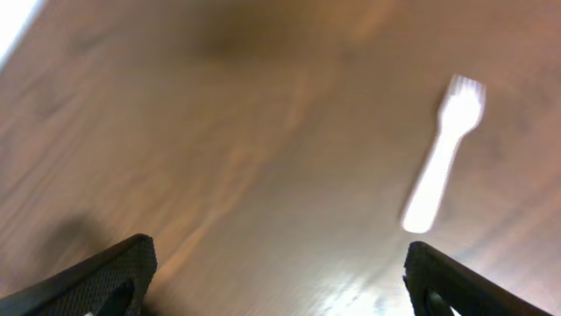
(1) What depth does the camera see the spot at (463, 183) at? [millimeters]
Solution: 274 millimeters
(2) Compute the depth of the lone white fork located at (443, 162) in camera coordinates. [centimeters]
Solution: 27.7 centimeters
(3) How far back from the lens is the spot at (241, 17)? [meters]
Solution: 0.308 meters
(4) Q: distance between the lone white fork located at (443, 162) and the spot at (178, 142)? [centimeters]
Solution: 27.9 centimeters
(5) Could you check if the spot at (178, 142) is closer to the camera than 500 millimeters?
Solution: yes
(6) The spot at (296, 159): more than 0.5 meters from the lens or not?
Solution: no
